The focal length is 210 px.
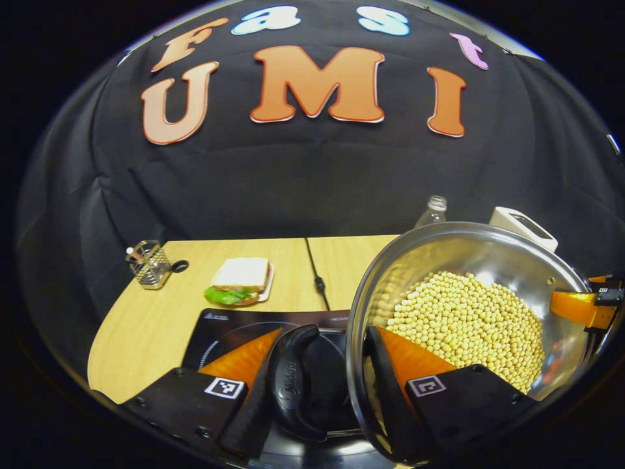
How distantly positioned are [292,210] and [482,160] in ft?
2.155

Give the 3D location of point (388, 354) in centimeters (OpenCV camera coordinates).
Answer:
(3.9, 7.2, 8.5)

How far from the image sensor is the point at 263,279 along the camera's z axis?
37.6 cm

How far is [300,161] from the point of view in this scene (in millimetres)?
511

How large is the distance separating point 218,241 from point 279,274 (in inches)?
9.63

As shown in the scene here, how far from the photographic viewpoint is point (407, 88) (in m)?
0.377

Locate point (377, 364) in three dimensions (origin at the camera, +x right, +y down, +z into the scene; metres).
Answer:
(0.032, 0.075, 0.081)

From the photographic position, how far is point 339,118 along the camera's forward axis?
17.33 inches

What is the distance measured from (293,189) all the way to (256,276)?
29.8cm

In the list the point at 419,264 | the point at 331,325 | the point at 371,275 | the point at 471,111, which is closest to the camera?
the point at 371,275

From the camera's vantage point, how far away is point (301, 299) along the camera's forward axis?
1.238 ft

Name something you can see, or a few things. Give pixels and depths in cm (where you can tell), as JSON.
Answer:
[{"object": "plate", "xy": [265, 291], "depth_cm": 37.8}, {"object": "black cable", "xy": [318, 279]}, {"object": "black induction cooktop", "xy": [217, 329], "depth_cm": 26.7}, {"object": "black side handle", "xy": [297, 384], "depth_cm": 7.1}, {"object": "wire holder", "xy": [148, 264]}, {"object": "steel pot", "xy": [492, 250], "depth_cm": 16.9}]

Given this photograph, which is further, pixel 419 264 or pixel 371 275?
pixel 419 264

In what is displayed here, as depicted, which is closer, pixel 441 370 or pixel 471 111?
pixel 441 370

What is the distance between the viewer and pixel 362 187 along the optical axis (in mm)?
553

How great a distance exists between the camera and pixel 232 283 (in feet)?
1.176

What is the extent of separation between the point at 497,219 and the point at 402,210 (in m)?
0.304

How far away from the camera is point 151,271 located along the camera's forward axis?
0.347 m
